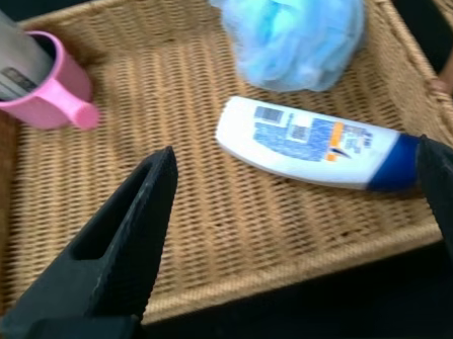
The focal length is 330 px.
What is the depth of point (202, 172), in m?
0.306
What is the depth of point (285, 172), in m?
0.268
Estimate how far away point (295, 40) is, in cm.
24.4
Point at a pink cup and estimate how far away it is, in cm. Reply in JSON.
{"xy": [63, 89], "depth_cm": 28.5}
